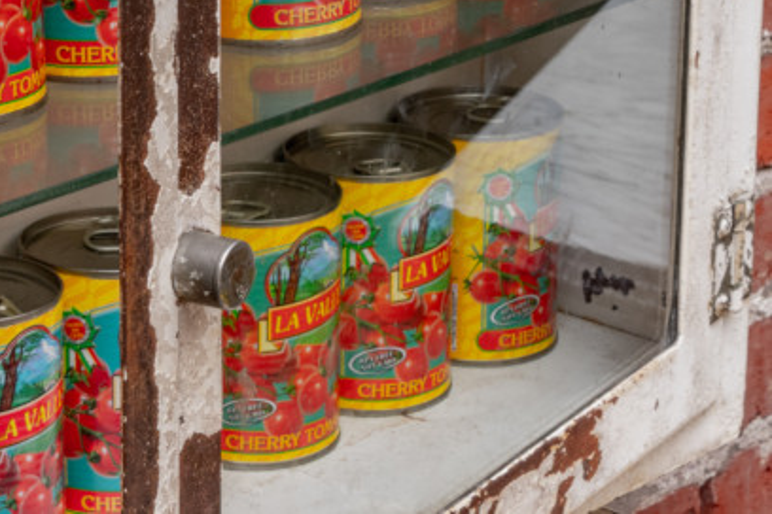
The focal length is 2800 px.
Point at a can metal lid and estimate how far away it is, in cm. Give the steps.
Location: (369, 152)
Edges: (282, 148), (455, 155)
Span in pixels = √((455 − 282)² + (155 − 148)²) = 173 px
True span ≈ 7.0 cm
Depth = focal length × true span ÷ span in pixels = 2800 × 7.0 ÷ 173 = 113.3 cm
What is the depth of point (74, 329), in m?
1.04
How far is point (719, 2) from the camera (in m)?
1.20
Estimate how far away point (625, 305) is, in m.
1.23
